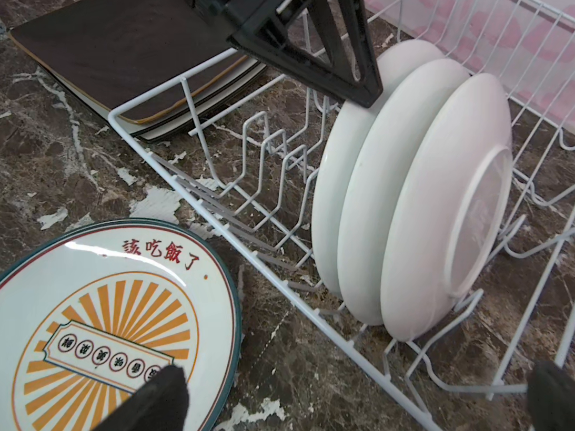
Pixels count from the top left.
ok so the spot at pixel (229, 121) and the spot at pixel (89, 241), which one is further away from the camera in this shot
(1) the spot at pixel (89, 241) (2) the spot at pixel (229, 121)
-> 2
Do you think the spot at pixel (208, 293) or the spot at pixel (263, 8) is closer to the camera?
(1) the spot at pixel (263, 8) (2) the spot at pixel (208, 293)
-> 1
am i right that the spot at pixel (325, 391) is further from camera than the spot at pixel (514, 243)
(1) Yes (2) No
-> 2
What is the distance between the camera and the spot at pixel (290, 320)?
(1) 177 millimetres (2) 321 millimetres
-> 2
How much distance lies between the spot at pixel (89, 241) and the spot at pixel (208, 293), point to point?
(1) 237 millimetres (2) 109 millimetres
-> 2
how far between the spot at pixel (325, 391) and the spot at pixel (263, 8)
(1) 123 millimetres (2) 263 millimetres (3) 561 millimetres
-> 2
